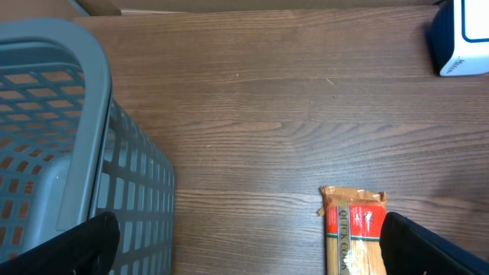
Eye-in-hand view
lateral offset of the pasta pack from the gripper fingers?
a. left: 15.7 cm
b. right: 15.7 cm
b
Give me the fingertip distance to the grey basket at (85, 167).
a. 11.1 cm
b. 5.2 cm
a
